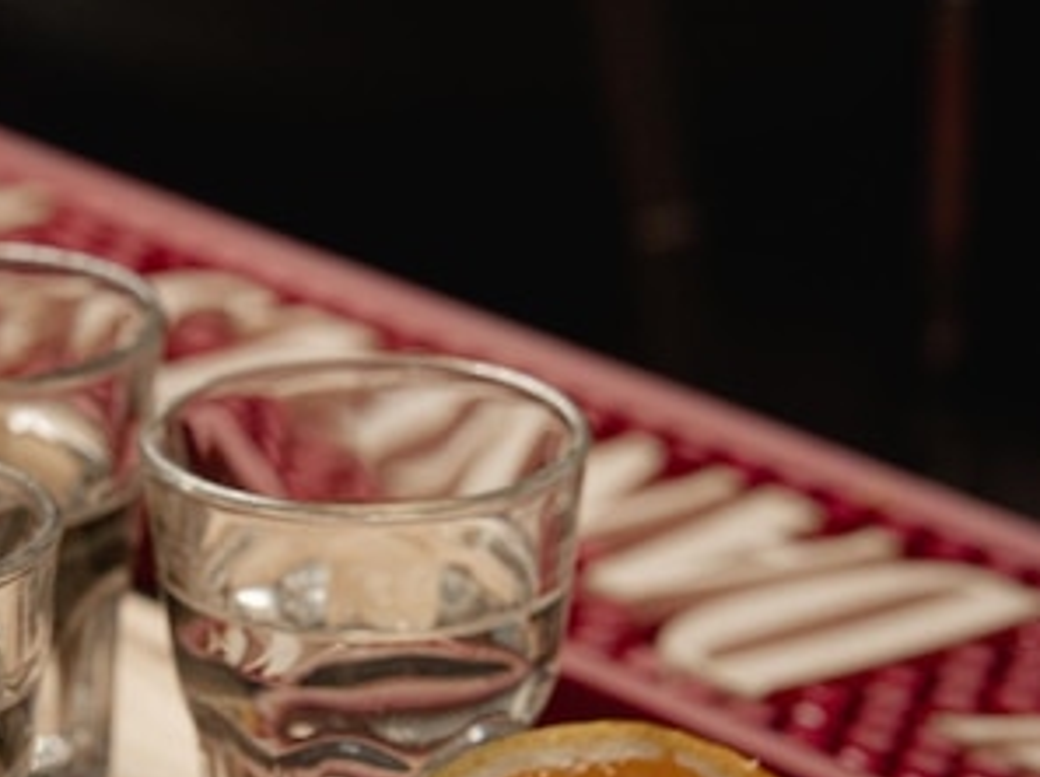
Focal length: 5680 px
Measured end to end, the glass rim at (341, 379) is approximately 0.05 m.
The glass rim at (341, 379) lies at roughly 0.64 m from the camera.
